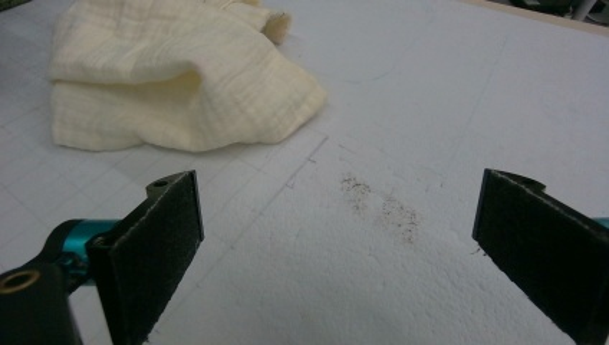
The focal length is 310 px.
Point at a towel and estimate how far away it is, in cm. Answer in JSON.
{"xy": [171, 75], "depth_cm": 17.6}
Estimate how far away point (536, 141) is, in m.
0.204
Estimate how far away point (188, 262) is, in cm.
9.0
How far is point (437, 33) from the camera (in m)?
0.292
